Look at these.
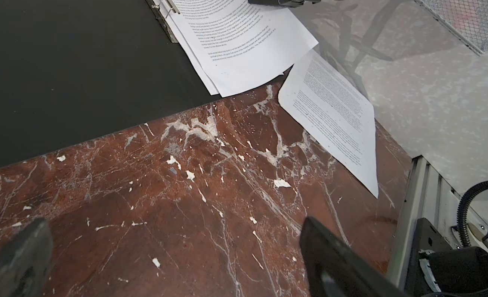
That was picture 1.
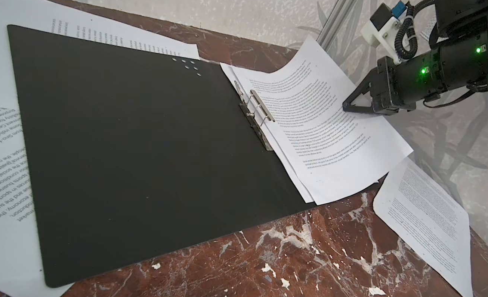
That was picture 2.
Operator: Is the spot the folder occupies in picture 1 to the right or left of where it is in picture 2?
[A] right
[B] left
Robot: B
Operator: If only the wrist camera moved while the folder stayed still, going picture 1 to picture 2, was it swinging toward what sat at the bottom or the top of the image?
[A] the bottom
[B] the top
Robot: B
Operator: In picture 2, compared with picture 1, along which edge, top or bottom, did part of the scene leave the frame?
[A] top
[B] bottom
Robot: B
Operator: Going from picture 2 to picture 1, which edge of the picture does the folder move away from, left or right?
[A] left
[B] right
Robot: B
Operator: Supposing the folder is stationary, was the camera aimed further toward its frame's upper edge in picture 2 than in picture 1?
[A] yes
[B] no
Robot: A
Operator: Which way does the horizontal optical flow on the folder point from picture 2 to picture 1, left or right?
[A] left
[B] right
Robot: A
